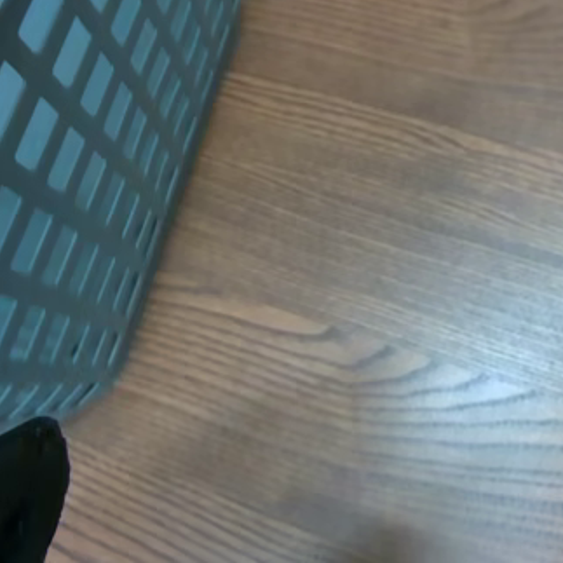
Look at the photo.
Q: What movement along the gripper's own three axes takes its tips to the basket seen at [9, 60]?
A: 11.3cm left, 4.7cm up, 12.3cm forward
